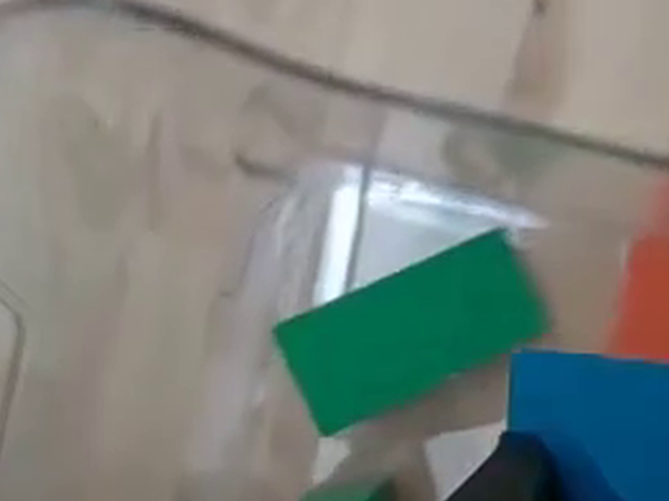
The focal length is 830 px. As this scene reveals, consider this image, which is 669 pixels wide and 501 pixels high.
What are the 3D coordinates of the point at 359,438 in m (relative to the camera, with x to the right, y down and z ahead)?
(0.007, 0.054, 0.236)

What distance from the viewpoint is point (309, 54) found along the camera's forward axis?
239 mm

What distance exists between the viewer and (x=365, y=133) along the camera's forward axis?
0.772 ft

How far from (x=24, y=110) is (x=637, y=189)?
172 millimetres

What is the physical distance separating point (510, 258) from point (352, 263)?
0.149 ft

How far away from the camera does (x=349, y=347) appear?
209 mm

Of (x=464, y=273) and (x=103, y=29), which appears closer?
(x=464, y=273)

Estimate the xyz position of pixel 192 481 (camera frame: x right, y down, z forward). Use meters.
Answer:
(-0.040, 0.067, 0.248)

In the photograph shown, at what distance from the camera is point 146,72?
25.1cm

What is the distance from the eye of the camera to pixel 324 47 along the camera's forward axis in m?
0.238

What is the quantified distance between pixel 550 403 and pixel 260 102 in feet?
0.545

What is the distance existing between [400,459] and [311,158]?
88 millimetres

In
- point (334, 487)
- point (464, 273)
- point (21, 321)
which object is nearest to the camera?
point (464, 273)

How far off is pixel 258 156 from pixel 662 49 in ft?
0.377

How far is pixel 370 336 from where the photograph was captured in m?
0.210

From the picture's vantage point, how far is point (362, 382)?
0.686ft

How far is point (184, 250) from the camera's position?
248 mm

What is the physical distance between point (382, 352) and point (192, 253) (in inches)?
2.66

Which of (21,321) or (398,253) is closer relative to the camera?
(398,253)

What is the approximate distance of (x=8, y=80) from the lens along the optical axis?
260 mm

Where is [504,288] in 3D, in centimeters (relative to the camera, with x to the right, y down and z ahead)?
(4.5, 1.0, 21.5)

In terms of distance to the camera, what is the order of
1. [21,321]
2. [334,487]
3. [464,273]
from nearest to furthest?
[464,273], [334,487], [21,321]

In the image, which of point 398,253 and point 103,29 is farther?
point 103,29
